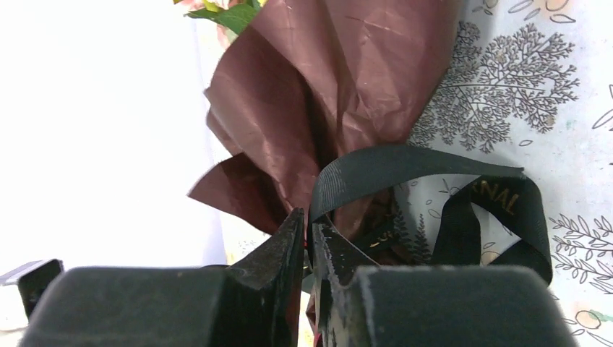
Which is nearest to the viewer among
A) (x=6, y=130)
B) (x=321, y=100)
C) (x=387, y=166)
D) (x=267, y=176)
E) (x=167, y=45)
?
(x=387, y=166)

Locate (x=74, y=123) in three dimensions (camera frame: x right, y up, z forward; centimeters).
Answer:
(-43.0, 9.9, 56.7)

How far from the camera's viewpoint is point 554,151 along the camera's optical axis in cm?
13.9

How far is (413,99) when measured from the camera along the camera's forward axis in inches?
6.00

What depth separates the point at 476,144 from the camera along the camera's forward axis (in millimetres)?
168

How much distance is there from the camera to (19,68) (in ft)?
1.733

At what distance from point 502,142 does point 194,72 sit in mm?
651

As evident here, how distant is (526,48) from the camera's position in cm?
14.3

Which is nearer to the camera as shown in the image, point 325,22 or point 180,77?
point 325,22

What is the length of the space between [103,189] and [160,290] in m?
0.671

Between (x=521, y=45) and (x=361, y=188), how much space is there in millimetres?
101

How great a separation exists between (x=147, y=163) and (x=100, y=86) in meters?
0.164

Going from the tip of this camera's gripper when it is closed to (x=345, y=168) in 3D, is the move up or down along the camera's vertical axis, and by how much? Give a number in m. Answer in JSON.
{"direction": "up", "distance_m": 0.022}

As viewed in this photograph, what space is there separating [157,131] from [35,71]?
0.215 m

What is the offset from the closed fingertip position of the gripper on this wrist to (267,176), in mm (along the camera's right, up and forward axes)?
(-27, 18, 55)

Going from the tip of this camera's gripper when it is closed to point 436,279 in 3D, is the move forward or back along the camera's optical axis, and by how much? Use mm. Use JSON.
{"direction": "back", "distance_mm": 116}

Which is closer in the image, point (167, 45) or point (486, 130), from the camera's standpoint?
point (486, 130)

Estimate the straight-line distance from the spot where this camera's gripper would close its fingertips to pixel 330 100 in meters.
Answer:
0.066

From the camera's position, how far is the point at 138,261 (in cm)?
62.0

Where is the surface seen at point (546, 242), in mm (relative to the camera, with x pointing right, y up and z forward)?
(110, -30, 143)

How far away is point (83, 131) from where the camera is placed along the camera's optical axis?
22.57 inches

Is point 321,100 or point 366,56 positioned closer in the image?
point 366,56

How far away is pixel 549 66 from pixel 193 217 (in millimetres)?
659

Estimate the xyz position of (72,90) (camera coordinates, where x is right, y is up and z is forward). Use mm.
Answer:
(-433, 159, 565)

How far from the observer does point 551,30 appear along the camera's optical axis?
135 mm

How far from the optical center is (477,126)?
0.167 metres

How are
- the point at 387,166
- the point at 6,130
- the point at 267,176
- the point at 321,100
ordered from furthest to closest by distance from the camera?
the point at 6,130 → the point at 267,176 → the point at 321,100 → the point at 387,166
